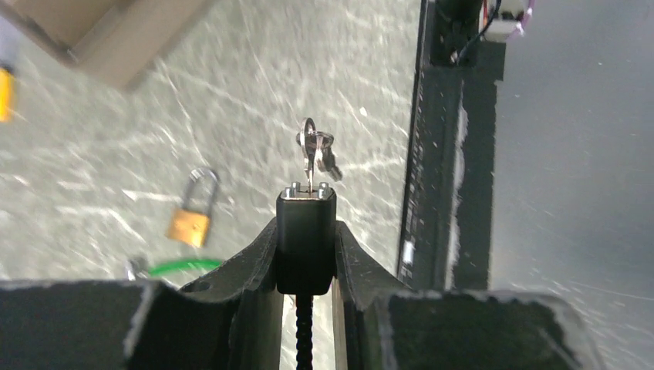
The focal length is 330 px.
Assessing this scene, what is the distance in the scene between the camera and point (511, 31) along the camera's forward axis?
522mm

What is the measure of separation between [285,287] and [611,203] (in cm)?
55.0

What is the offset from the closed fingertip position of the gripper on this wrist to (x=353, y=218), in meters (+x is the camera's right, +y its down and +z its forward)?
(0.046, 0.029, 0.340)

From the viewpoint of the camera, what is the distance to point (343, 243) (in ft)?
0.362

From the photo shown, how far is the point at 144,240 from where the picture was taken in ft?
1.662

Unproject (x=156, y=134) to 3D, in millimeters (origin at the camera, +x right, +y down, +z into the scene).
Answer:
(-275, -86, 538)

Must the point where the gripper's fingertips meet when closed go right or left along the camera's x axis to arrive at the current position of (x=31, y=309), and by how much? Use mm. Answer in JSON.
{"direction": "left", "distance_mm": 24}

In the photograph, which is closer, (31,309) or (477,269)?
(31,309)

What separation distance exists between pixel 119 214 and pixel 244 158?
0.710ft

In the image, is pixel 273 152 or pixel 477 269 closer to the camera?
pixel 477 269

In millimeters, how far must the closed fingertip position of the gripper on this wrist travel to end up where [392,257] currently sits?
351

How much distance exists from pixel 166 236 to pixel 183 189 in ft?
0.247

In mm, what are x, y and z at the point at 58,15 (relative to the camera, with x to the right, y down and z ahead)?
(-331, -212, 408)

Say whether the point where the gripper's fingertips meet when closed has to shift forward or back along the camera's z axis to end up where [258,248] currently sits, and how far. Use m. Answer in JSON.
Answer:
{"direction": "back", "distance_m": 0.044}

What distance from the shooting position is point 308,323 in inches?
4.18

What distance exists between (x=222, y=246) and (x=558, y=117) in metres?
0.538

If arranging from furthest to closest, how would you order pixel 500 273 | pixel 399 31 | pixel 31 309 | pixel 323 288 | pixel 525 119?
pixel 399 31
pixel 525 119
pixel 500 273
pixel 323 288
pixel 31 309

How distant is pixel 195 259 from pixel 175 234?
0.154ft

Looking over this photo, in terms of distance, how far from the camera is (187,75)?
1.819ft

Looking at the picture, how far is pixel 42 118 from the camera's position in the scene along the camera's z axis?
559 mm

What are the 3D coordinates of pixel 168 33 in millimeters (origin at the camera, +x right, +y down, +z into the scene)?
(-260, -254, 545)

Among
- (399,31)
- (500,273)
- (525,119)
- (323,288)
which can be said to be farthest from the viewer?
(399,31)

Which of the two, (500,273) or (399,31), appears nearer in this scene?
(500,273)

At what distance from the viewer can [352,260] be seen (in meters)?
0.096

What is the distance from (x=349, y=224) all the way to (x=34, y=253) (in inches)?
19.49

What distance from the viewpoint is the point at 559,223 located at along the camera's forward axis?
46.4 centimetres

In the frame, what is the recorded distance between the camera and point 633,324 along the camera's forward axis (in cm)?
43.4
